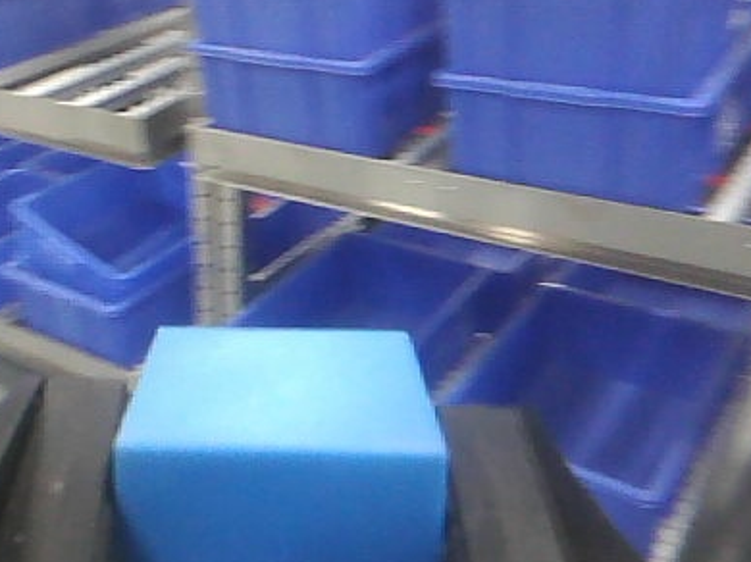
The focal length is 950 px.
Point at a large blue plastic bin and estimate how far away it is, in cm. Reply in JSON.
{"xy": [359, 106], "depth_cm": 139.2}
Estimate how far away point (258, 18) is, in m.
1.437
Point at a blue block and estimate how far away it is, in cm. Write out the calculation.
Location: (282, 466)
Edge pixels: (123, 523), (442, 529)
Apparent span = √((442 − 123)² + (529 − 523)²) = 319 px
Actual span ≈ 3.2 cm
Distance from the camera = focal length × actual span / apparent span = 950 × 3.2 / 319 = 9.5 cm
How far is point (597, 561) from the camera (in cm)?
8.6
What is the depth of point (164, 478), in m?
0.095
